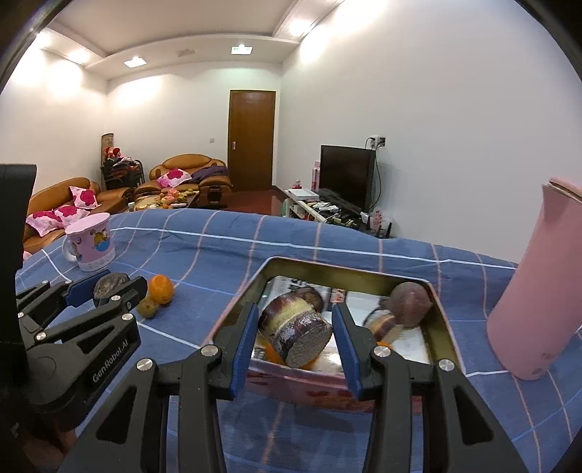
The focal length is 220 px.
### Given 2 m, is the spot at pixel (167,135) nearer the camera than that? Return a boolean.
False

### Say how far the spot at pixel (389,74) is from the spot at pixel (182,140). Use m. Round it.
In the real scene, the spot at pixel (389,74) and the spot at pixel (182,140) are separated by 3.7 m, point to point.

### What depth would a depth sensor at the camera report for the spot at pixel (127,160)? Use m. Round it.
The range from the camera to the spot at pixel (127,160) is 2.9 m.

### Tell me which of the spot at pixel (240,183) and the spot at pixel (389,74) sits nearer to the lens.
Between the spot at pixel (240,183) and the spot at pixel (389,74), the one that comes first in depth is the spot at pixel (389,74).

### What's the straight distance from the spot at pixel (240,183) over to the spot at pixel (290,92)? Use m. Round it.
The segment joining the spot at pixel (240,183) and the spot at pixel (290,92) has a length of 2.0 m.

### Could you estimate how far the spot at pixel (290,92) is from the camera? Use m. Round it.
From the viewpoint of this photo, the spot at pixel (290,92) is 3.2 m away.

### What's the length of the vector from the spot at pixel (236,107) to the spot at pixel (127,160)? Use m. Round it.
A straight line from the spot at pixel (236,107) to the spot at pixel (127,160) would be 2.3 m long.

